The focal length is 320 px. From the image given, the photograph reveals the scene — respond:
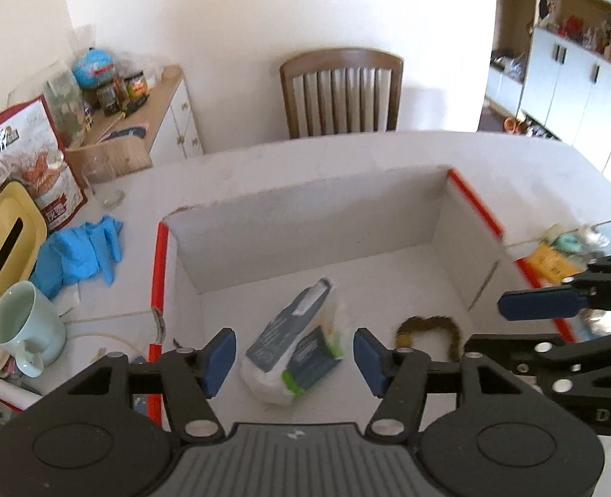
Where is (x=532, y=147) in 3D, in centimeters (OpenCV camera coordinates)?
(49.9, -22.3, 53.8)

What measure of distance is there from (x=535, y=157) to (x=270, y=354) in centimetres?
63.8

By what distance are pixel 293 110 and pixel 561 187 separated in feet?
2.874

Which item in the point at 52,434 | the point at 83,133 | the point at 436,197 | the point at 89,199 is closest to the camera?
the point at 52,434

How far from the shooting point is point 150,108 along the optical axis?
0.705m

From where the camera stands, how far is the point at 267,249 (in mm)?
313

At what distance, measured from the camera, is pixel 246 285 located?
0.337m

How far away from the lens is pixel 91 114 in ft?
2.357

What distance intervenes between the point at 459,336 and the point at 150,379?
0.888 ft

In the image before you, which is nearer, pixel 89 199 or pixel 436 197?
pixel 436 197

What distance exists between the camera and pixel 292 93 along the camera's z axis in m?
0.998

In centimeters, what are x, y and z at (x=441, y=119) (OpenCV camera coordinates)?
(64.1, -60.5, 130.5)

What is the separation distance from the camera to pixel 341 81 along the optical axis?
3.449 ft

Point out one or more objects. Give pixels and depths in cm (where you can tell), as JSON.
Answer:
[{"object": "grey-and-white snack bag", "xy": [294, 350], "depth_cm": 24.2}, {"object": "wooden chair", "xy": [341, 91], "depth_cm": 107.9}, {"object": "open cardboard box", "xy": [307, 227], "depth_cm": 30.6}, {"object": "brown hair scrunchie", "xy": [427, 326], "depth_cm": 28.3}, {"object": "pale green mug", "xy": [23, 328]}]

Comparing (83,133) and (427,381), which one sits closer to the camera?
(427,381)

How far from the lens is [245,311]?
31.6cm

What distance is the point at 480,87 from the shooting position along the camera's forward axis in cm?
119.8

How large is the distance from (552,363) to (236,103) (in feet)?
3.930
